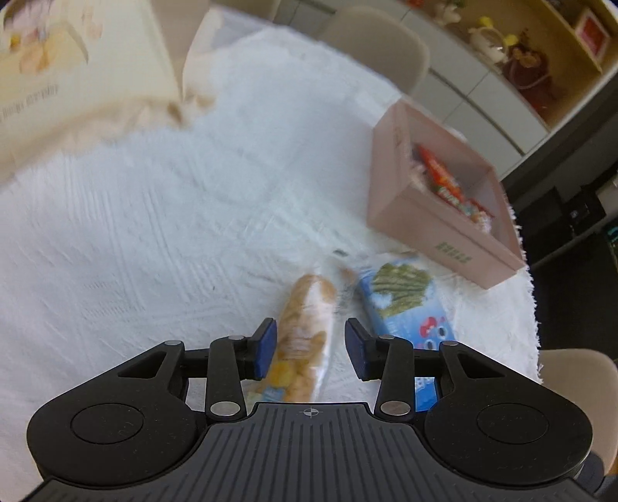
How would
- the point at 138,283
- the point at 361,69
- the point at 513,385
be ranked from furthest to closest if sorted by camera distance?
the point at 361,69 → the point at 138,283 → the point at 513,385

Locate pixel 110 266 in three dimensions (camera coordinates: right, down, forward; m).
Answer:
(-0.135, 0.007, 0.163)

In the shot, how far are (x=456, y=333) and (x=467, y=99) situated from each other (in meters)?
1.176

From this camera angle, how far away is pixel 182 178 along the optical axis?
218 millimetres

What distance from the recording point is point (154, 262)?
7.03 inches

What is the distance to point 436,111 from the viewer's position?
1091 mm

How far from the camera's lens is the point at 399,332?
214 mm

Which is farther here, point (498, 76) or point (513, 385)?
point (498, 76)

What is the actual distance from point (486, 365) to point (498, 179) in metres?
0.403

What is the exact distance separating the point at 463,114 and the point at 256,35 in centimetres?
103.5

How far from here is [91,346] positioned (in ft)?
0.442

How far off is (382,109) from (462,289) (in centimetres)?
31.7

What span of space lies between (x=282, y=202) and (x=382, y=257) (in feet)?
0.348

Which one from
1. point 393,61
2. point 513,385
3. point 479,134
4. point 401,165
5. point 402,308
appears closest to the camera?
point 513,385

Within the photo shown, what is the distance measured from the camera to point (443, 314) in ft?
0.801

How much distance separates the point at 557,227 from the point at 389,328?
2.208 metres

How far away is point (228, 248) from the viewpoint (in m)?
0.208

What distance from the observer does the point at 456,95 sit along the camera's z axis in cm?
100.3

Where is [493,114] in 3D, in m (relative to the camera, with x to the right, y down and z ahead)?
(0.815, -0.624, 0.987)

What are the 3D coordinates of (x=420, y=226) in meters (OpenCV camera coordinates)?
(0.106, -0.028, 0.265)

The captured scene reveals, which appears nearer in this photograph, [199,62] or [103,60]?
[103,60]

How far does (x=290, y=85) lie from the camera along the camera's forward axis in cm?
35.5

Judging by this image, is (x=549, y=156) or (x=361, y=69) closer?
(x=361, y=69)
